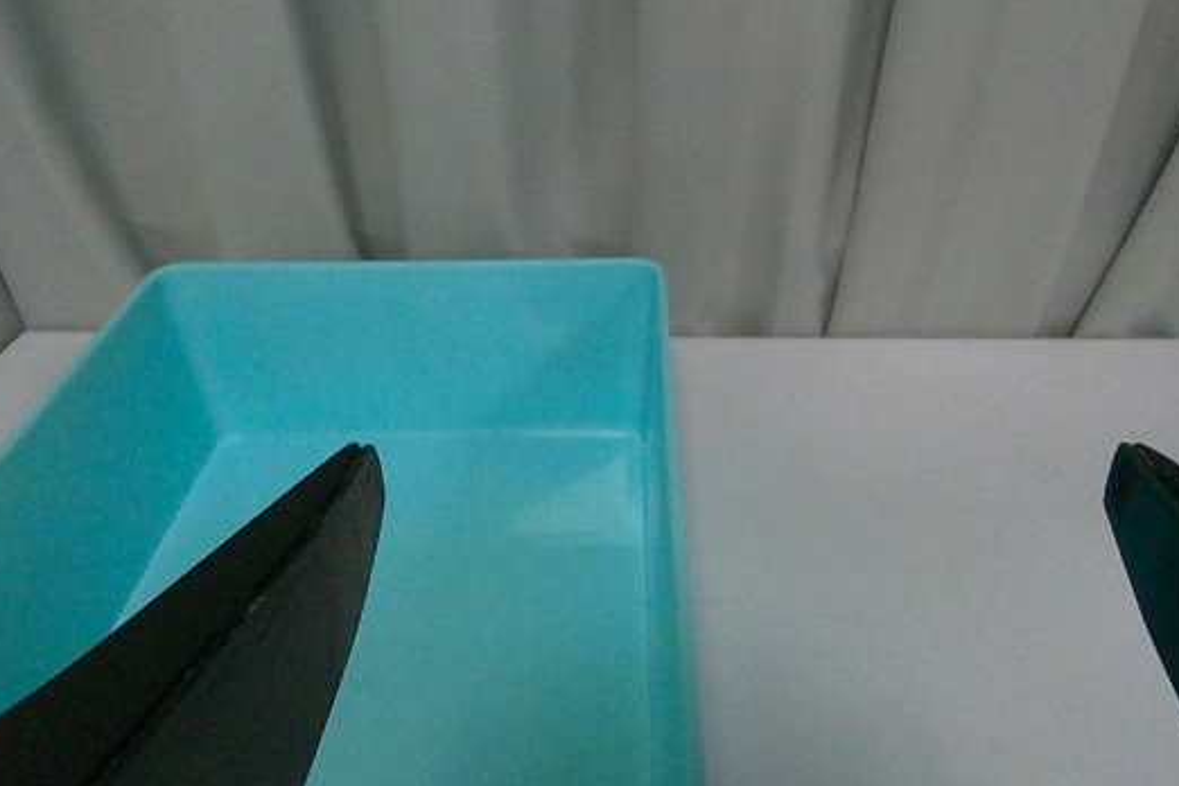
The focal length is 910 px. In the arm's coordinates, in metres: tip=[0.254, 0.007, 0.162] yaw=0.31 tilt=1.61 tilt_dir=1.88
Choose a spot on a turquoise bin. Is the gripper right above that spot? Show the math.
Turquoise bin: at (522, 649)
Spot straight below the gripper: below the picture
Offset right in the picture ≈ -0.055 m
Offset up in the picture ≈ 0.169 m
Picture right, in the arm's axes = (cos(yaw), sin(yaw)) = (cos(0.31), sin(0.31)) = (0.952, 0.305)
Picture up, in the arm's axes = (-sin(yaw), cos(yaw)) = (-0.305, 0.952)
Move = offset right × picture right + offset up × picture up = -0.055 × (0.952, 0.305) + 0.169 × (-0.305, 0.952) = (-0.104, 0.144) m
Target = tip + move = (0.254, 0.007) + (-0.104, 0.144) = (0.150, 0.151) m
Length of the move = √((-0.104)² + 0.144²) = 0.178 m
Lined up (within 0.02 m)? 0.178 ≥ 0.02, so no
